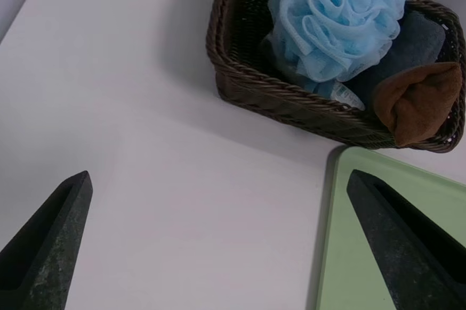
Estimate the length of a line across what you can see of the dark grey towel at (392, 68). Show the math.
Physical size ~ 12.7 cm
Opposite edges: (363, 102), (434, 22)
Apparent size = sqrt((434 - 363)**2 + (102 - 22)**2) = 107 px
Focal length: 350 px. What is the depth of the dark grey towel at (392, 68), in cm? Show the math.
Depth = focal length * physical size / apparent size = 350 * 12.7 / 107 = 41.5 cm
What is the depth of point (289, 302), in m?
0.370
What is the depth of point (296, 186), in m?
0.415
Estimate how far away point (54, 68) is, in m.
0.407
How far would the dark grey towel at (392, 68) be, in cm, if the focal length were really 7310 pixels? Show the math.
Depth = focal length * physical size / apparent size = 7310 * 12.7 / 107 = 867.6 cm
